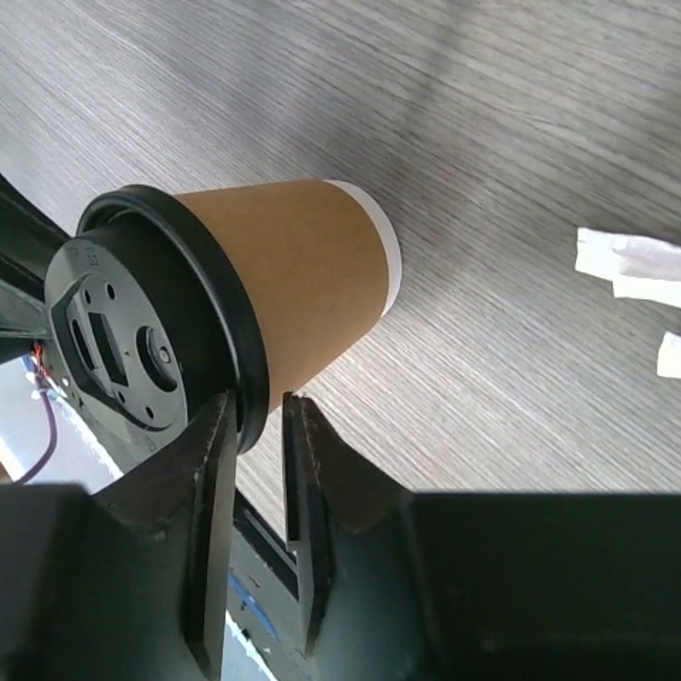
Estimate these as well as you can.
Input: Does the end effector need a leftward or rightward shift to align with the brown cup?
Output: right
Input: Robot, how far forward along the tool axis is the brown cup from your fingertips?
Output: roughly 5 cm
